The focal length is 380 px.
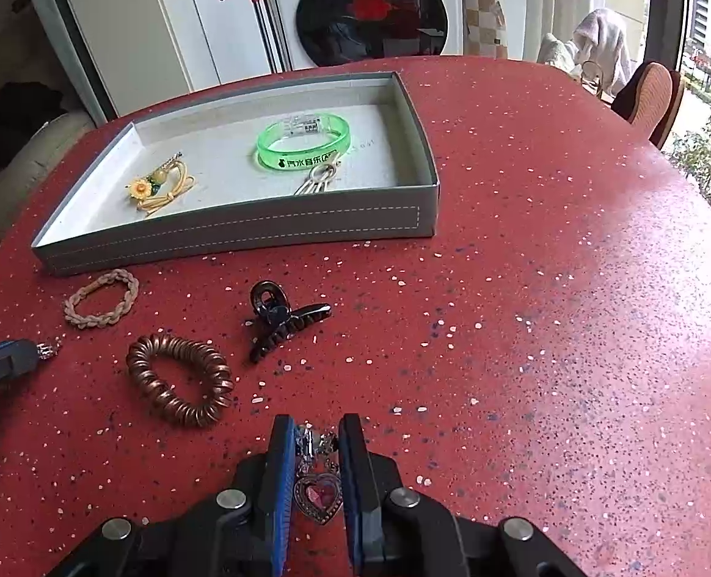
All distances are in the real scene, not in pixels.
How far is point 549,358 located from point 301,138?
10.07 inches

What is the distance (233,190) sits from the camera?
262 millimetres

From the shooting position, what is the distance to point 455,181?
0.830 ft

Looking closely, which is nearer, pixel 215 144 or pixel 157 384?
pixel 157 384

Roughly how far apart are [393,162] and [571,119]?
235mm

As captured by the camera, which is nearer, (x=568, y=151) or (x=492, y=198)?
(x=492, y=198)

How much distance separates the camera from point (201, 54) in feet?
3.231

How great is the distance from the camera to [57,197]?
340 millimetres

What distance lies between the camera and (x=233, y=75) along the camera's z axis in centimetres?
115.8

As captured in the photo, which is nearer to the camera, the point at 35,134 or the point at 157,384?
the point at 157,384

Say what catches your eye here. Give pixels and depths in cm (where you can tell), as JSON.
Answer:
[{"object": "pink heart pendant", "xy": [317, 495], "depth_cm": 10.8}, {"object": "brown coil hair tie", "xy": [178, 379]}]

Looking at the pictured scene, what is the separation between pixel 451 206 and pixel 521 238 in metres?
0.050

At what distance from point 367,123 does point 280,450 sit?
29.6 cm

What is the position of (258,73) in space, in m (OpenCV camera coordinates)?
(-0.320, -0.786, 1.164)

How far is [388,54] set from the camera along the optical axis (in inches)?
43.82

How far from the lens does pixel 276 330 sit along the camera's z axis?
16.6cm

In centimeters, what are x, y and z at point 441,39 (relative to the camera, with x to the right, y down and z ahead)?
(32.0, -86.6, 107.3)

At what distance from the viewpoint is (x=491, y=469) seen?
5.19 inches
